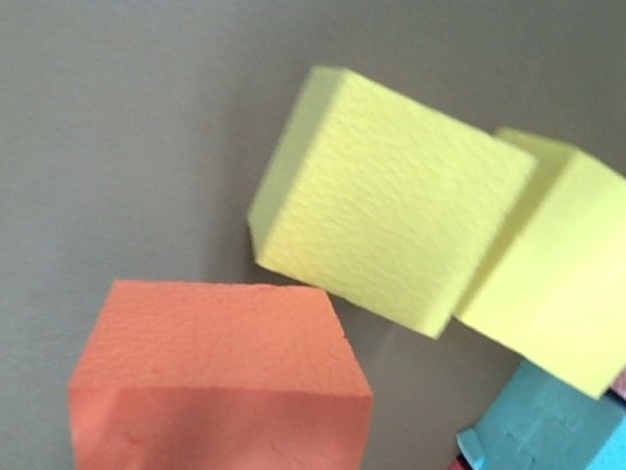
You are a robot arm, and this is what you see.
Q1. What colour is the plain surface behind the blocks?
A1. The surface is grey.

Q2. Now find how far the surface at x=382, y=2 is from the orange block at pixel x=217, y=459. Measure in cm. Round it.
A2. 17 cm

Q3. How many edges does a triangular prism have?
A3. Nine edges

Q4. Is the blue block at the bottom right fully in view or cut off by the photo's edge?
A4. It is cut off by the edge of the photo.

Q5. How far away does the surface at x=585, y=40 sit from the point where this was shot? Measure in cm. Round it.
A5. 23 cm

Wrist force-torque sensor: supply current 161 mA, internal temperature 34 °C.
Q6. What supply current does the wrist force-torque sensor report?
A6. The sensor reports a supply current of 161 mA.

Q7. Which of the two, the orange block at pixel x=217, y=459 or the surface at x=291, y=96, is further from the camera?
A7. The surface at x=291, y=96

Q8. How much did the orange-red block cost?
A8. I can't tell the block's price from a photo.

